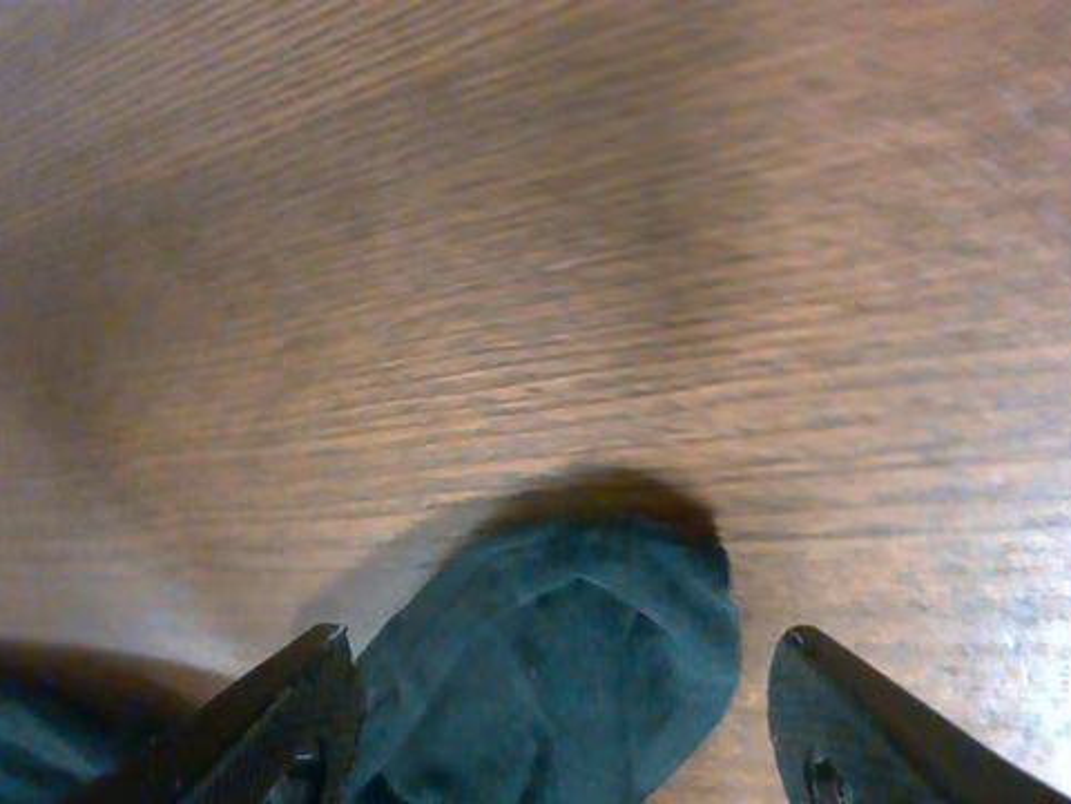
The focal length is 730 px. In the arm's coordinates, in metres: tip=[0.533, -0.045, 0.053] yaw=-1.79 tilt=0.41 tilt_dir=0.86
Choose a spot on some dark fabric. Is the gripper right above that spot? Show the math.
Dark fabric: pixel (552, 668)
Going straight down, the gripper lands at: (665, 509)
Error right in the image ≈ -0.024 m
Error up in the image ≈ -0.041 m
Image right, in the arm's axes = (cos(yaw), sin(yaw)) = (cos(-1.79), sin(-1.79)) = (-0.217, -0.976)
Image up, in the arm's axes = (-sin(yaw), cos(yaw)) = (0.976, -0.217)
Move = error right × image right + error up × image up = -0.024 × (-0.217, -0.976) + (-0.041) × (0.976, -0.217) = (-0.035, 0.032) m
Goal = tip + move = (0.533, -0.045) + (-0.035, 0.032) = (0.498, -0.013) m
Distance to move = √((-0.035)² + 0.032²) = 0.047 m
Lined up (within 0.02 m)? 0.047 ≥ 0.02, so no
